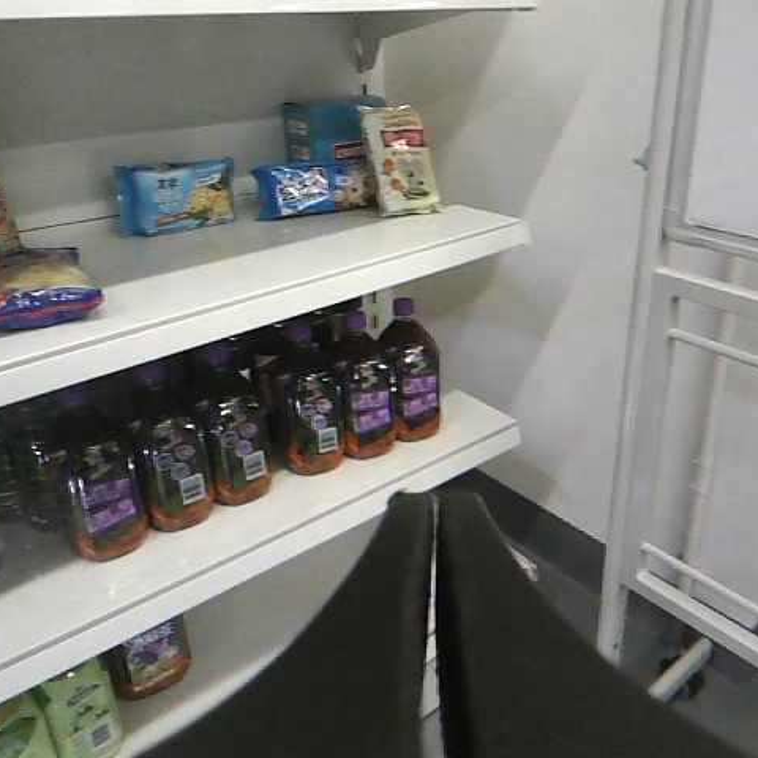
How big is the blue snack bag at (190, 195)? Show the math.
Real size ≈ 14.3 cm
Edge pixels: (118, 202), (231, 192)
Apparent size = √((231 − 118)² + (202 − 192)²) = 113 px
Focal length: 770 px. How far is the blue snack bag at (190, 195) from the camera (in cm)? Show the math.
Depth = focal length × real size ÷ apparent size = 770 × 14.3 ÷ 113 = 97.4 cm
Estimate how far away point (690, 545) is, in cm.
119.3
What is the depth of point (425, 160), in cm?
109.9
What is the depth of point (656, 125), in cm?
69.9
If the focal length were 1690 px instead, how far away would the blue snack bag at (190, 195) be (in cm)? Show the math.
Depth = focal length × real size ÷ apparent size = 1690 × 14.3 ÷ 113 = 213.9 cm
